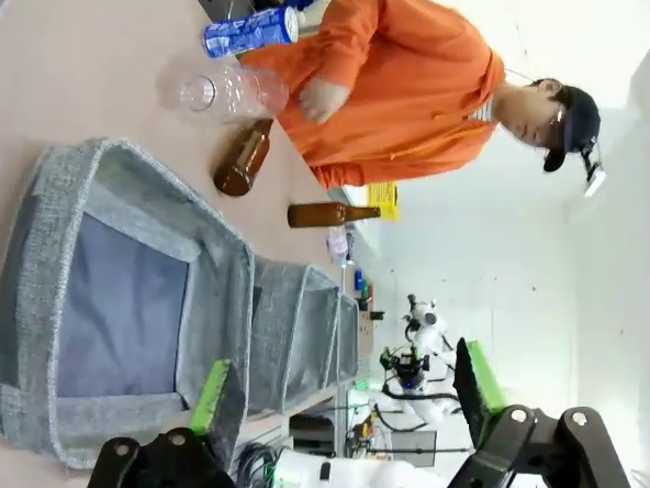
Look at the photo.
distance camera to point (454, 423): 315.4 cm.
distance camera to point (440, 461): 310.0 cm.
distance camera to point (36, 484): 20.9 cm.
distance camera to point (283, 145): 81.9 cm.
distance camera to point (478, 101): 84.9 cm.
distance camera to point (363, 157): 102.8 cm.
